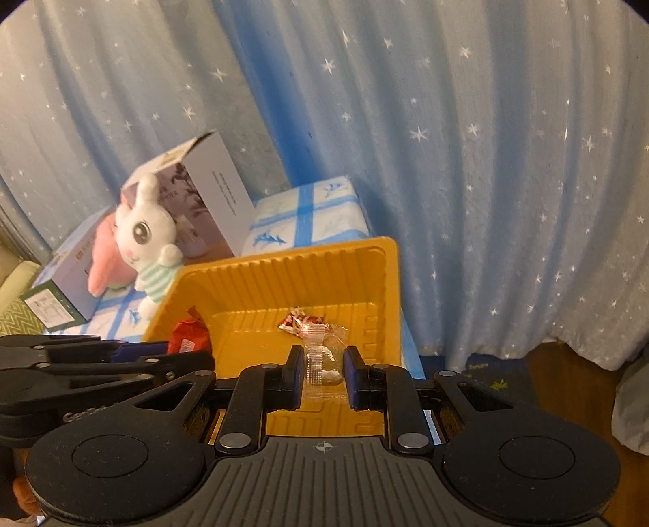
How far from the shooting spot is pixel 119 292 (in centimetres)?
52.2

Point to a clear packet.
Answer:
(324, 357)

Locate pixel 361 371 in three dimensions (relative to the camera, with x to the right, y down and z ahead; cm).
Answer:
(1.3, 3.1, 10.2)

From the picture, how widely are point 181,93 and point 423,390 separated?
22.97 inches

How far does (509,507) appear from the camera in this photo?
1.31 inches

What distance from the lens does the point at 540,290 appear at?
66.2 centimetres

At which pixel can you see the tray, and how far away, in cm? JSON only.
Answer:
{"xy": [284, 267], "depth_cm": 32.4}

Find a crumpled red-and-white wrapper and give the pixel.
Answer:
(299,322)

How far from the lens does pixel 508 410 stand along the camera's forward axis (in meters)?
0.061

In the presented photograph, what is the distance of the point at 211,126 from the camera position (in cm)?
48.5

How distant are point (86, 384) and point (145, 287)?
34.3 cm

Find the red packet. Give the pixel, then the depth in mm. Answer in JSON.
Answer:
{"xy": [188, 336], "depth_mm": 182}

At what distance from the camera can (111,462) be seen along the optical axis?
0.042 m

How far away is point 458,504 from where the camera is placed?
0.037 metres

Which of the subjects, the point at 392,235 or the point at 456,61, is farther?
the point at 392,235

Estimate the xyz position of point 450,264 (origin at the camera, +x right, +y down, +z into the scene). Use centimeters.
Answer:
(29.3, -4.0, 66.0)

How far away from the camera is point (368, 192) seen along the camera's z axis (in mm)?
581

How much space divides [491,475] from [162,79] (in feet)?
2.103

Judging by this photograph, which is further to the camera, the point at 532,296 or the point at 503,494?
the point at 532,296

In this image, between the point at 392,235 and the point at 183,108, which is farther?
the point at 392,235

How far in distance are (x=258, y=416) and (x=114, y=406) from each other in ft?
0.129
